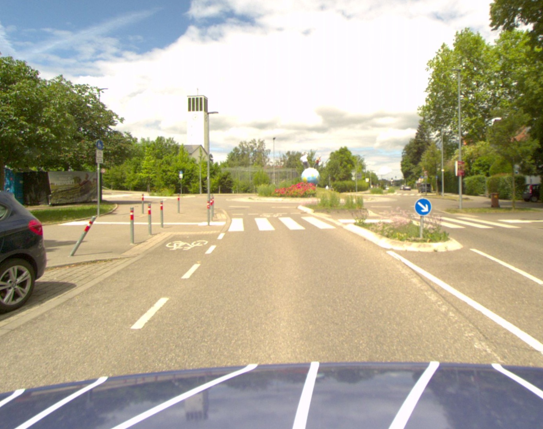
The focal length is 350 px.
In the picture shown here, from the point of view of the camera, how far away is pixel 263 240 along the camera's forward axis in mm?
10344

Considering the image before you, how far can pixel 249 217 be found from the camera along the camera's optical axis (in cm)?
1690

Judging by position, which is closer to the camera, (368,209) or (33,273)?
(33,273)

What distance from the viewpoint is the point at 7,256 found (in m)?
4.82

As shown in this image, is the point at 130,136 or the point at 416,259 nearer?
the point at 416,259

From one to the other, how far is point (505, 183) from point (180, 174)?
39576 millimetres

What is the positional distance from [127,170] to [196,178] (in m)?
11.7

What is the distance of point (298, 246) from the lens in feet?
30.0

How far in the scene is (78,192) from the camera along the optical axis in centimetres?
2312

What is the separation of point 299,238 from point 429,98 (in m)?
53.7

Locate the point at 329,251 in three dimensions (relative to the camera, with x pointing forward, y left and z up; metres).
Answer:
(8.48, -1.47, -0.87)

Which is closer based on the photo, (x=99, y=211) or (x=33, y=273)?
(x=33, y=273)

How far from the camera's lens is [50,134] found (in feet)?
47.7

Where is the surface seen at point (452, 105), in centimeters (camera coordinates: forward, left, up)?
(4830, -2704, 1605)

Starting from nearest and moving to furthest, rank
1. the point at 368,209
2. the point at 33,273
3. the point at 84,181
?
the point at 33,273 → the point at 368,209 → the point at 84,181

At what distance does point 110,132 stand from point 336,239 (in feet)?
64.5

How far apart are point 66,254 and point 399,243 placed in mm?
7727

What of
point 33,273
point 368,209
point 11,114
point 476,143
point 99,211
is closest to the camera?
point 33,273

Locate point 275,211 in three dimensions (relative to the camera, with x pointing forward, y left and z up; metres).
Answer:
(20.04, -0.38, 0.21)

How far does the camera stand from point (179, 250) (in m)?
9.21

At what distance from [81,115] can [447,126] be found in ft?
172

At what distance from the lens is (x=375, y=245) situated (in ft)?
28.0

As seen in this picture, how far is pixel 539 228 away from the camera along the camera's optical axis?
11487 mm
